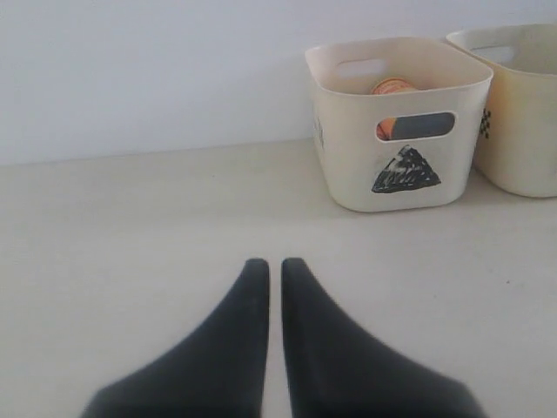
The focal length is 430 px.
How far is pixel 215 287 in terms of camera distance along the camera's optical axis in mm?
411

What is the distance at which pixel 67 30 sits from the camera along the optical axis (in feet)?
1.972

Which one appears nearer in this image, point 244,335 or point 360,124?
point 244,335

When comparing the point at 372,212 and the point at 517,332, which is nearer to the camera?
the point at 517,332

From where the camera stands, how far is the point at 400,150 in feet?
1.454

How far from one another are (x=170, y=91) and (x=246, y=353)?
0.630 m

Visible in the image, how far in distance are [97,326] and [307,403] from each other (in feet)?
1.211

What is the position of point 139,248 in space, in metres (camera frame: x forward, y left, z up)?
(0.478, 0.152, -0.066)

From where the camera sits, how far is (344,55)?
0.625 metres

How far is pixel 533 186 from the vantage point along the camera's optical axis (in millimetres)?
479

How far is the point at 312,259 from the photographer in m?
0.434

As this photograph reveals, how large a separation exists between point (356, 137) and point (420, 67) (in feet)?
0.780

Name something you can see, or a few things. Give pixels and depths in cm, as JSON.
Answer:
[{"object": "triangle bin", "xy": [396, 148], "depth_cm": 44.2}]

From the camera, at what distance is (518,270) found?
396mm

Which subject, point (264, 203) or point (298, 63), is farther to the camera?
point (298, 63)

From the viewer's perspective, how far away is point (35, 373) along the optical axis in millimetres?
344

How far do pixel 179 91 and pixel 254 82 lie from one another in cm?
11.5

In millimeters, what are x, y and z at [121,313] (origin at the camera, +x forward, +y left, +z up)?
(394, 142, -113)
